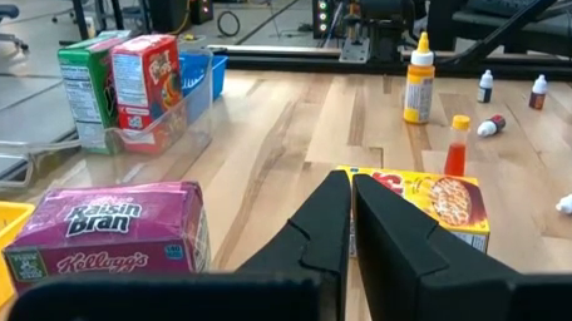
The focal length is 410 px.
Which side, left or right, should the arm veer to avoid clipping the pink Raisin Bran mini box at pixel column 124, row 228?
Right.
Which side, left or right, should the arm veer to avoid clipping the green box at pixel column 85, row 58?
Right.
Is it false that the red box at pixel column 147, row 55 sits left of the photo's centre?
No.
